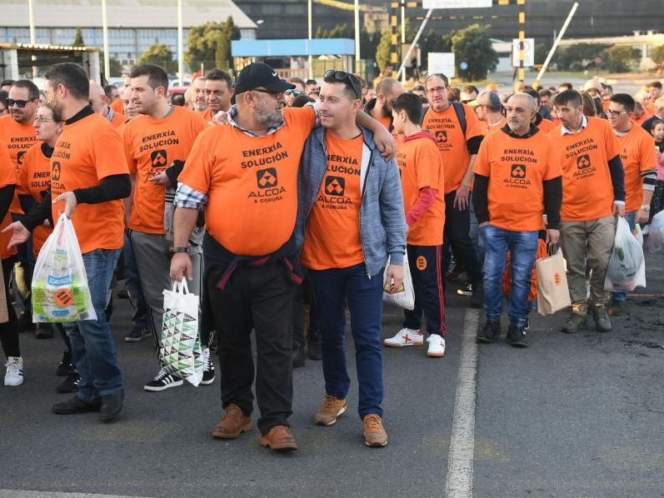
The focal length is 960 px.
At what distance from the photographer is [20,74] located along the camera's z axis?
19.5 metres

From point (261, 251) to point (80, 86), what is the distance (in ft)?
5.22

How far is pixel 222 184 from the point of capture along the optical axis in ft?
16.6

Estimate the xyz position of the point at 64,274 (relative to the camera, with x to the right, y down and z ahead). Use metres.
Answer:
(-1.50, 0.14, 5.44)

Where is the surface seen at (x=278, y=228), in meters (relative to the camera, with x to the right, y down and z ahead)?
(-0.28, -0.11, 5.07)

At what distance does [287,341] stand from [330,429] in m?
0.68

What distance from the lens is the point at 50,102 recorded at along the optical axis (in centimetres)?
573

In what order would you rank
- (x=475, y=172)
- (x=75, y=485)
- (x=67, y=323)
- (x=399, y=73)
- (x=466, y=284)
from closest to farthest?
1. (x=75, y=485)
2. (x=67, y=323)
3. (x=475, y=172)
4. (x=466, y=284)
5. (x=399, y=73)

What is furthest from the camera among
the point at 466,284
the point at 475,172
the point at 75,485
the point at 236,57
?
the point at 236,57

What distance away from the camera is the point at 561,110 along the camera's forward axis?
308 inches

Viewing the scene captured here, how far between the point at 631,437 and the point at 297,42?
6144 centimetres

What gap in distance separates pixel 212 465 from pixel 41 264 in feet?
4.97

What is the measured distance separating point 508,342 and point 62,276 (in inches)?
143

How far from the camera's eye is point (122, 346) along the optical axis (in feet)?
25.3

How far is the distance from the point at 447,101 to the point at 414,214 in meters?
2.37

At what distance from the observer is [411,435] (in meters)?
5.47

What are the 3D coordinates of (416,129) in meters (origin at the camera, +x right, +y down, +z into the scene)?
(0.64, -0.91, 7.29)

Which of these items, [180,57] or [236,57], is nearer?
[180,57]

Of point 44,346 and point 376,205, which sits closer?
point 376,205

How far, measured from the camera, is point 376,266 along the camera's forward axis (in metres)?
5.38

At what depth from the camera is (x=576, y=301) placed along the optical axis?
8.11m

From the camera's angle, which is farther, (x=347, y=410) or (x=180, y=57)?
(x=180, y=57)

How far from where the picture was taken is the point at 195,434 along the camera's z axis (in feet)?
18.1
